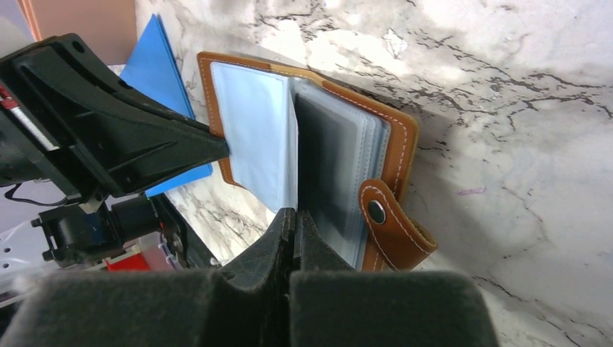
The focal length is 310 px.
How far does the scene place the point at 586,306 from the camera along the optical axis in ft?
0.333

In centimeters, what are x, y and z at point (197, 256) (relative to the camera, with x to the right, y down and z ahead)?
(-15.5, 11.3, 43.7)

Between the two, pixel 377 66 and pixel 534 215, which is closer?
pixel 534 215

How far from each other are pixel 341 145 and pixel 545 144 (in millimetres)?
69

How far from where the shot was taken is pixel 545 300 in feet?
0.362

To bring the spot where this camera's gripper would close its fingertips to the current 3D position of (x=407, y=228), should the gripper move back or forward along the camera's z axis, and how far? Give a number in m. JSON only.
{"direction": "back", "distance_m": 0.045}

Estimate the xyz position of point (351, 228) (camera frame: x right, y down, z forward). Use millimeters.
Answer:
(19, 24, 140)

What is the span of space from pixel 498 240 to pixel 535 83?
57 millimetres

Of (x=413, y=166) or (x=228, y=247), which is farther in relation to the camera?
(x=228, y=247)

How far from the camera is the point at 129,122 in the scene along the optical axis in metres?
0.193

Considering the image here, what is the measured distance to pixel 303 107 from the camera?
5.74 inches

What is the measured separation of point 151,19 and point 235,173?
19.2cm

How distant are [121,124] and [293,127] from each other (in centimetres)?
12.0

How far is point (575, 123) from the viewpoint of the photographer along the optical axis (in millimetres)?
90

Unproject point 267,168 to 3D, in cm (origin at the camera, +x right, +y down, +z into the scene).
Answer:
(-2.5, -0.4, 18.8)

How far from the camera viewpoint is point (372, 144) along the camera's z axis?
11.4 cm

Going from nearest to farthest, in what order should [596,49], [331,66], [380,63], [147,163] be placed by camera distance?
[596,49]
[380,63]
[331,66]
[147,163]

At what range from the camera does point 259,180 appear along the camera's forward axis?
0.661ft

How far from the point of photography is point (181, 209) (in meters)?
0.427

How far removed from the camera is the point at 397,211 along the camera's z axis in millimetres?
105

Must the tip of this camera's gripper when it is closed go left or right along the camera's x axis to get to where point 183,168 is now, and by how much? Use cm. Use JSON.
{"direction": "left", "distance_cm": 8.4}

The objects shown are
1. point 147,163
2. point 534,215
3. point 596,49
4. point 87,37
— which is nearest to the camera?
point 596,49

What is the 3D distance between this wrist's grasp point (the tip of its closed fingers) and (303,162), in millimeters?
27

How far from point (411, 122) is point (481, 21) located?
4.0cm

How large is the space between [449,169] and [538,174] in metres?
0.029

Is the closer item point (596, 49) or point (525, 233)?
point (596, 49)

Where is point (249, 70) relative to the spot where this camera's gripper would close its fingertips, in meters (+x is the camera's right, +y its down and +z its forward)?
(-0.026, -0.075, 0.017)
